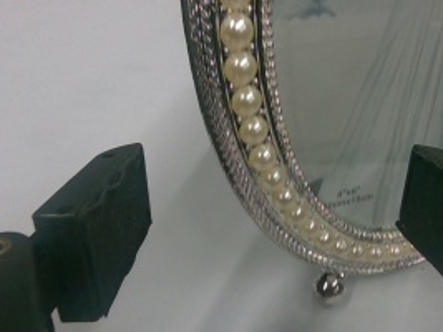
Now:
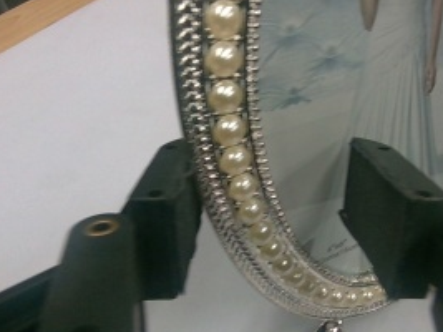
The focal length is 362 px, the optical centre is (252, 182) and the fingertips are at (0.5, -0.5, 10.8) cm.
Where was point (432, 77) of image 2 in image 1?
out of view
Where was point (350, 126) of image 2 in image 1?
[380, 56]
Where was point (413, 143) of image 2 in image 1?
out of view
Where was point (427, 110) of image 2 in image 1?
out of view
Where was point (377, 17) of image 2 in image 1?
out of view
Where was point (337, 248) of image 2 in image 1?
[349, 194]
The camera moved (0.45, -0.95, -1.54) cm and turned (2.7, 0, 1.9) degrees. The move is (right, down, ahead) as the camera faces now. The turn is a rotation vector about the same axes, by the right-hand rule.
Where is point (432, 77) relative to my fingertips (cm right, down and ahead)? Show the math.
In image 1: out of view, so can't triangulate
Estimated depth ≈ 12.4 cm
Right of the camera = (x − centre x) × depth / focal length = (432 − 252) × 12.4 / 362 = 6.2 cm
Down from the camera = (y − centre y) × depth / focal length = (77 − 182) × 12.4 / 362 = -3.6 cm
Offset = (right, down, depth) − fingertips = (6.2, -3.6, 12.4) − (0.5, -0.5, 10.8) = (5.7, -3.1, 1.6) cm
Is that point where the fingertips would close? no
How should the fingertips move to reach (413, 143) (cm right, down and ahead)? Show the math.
In image 1: out of view, so can't triangulate
Estimated depth ≈ 13.2 cm
Right of the camera = (x − centre x) × depth / focal length = (413 − 252) × 13.2 / 362 = 5.9 cm
Down from the camera = (y − centre y) × depth / focal length = (143 − 182) × 13.2 / 362 = -1.4 cm
Offset = (right, down, depth) − fingertips = (5.9, -1.4, 13.2) − (0.5, -0.5, 10.8) = (5.4, -0.9, 2.4) cm
Is that point where the fingertips would close? no
